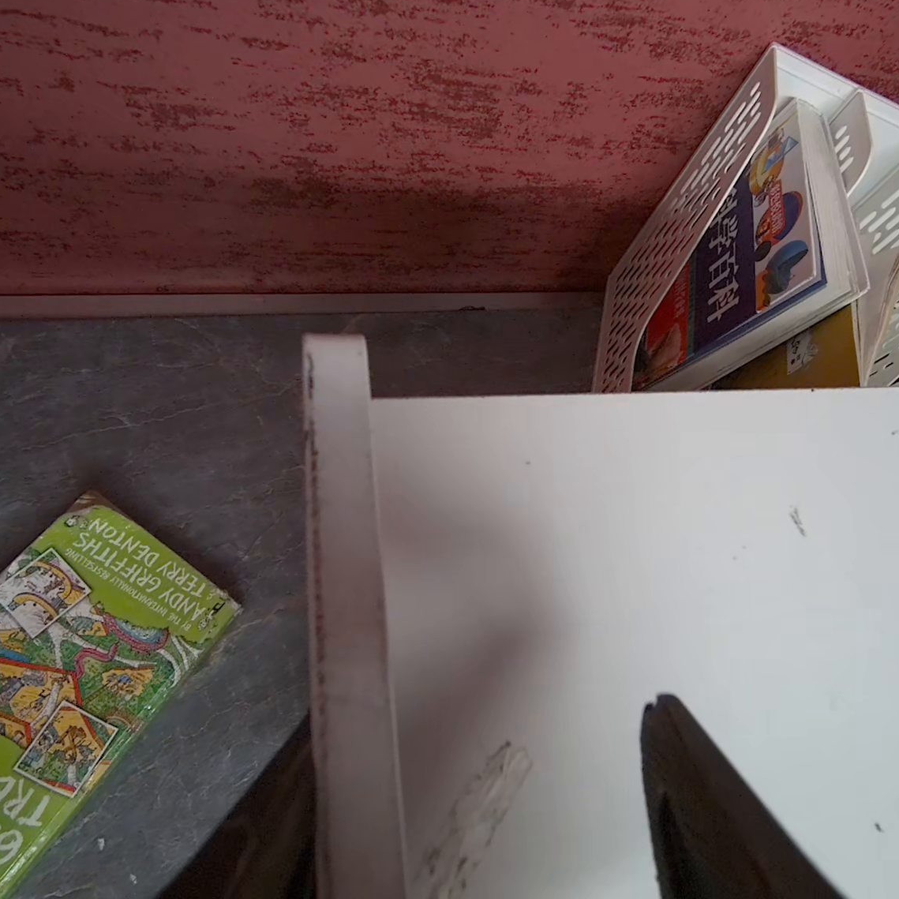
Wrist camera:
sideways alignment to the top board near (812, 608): Right 8.1cm.
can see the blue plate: No.
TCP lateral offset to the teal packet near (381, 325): Teal packet not found.
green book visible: Yes.
